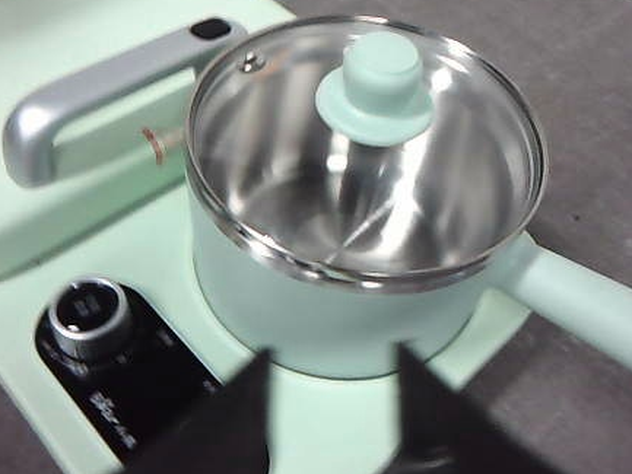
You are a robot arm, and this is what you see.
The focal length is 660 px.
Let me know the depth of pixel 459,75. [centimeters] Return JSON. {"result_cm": 30.8}
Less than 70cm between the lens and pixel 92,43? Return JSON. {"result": true}
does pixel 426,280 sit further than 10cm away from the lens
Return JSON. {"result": true}
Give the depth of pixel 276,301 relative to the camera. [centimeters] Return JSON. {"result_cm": 26.9}
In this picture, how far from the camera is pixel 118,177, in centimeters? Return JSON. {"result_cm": 33.7}
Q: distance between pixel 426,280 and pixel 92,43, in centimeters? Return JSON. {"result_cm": 25.6}
